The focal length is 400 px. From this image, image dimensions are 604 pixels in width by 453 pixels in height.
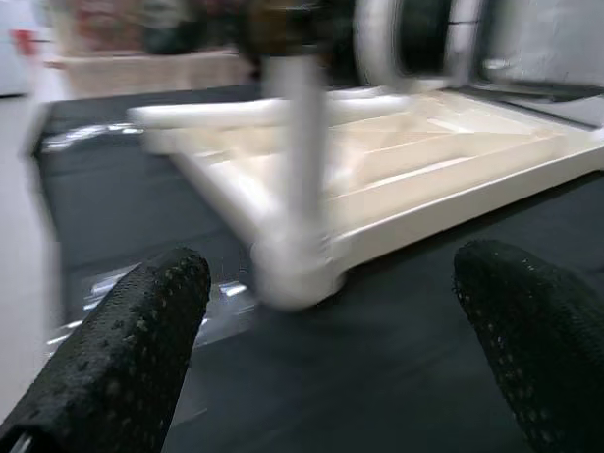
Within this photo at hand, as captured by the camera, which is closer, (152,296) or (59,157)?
(152,296)

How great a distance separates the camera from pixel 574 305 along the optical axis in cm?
6.6

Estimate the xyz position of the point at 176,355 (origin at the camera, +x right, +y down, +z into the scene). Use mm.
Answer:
(-24, 25, 77)

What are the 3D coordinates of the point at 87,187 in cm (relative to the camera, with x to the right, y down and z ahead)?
(-21.9, -4.0, 40.9)

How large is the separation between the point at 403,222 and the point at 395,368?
111 millimetres

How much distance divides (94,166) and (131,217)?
125mm

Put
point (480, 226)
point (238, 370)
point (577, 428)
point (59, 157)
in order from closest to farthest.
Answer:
point (577, 428) < point (238, 370) < point (480, 226) < point (59, 157)

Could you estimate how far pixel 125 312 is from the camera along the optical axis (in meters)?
0.067

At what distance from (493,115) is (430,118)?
0.082 metres

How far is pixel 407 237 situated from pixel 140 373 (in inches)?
10.62

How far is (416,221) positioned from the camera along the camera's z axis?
0.309m

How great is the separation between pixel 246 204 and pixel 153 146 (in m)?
0.221

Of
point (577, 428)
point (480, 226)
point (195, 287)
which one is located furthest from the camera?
point (480, 226)

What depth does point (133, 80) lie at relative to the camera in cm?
106.6

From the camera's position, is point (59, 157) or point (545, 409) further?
point (59, 157)

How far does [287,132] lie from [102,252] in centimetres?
20.5

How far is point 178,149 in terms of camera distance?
46.7cm

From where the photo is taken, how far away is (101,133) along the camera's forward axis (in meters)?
0.520

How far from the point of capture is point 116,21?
101.8cm

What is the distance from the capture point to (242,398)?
22.1cm

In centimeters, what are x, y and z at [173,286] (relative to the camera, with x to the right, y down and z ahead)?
(-2.5, 1.2, 7.9)

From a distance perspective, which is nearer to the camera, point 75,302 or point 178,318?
point 178,318

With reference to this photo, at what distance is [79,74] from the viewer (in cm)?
101.6
